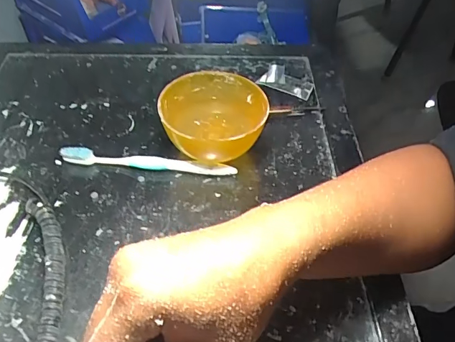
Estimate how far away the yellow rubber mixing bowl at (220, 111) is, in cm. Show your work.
Edges: (157, 109), (270, 109)
Actual span across the view ≈ 12.3 cm
Apparent span = 270 - 157 = 113 px
Focal length ≈ 410 px
Distance from the camera = focal length * actual span / apparent span = 410 * 12.3 / 113 = 44.6 cm
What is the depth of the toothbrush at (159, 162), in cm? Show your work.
Edges: (59, 153), (236, 168)
Actual span across the view ≈ 19.1 cm
Apparent span = sqrt((236 - 59)^2 + (168 - 153)^2) = 178 px
Distance from the camera = focal length * actual span / apparent span = 410 * 19.1 / 178 = 44.0 cm
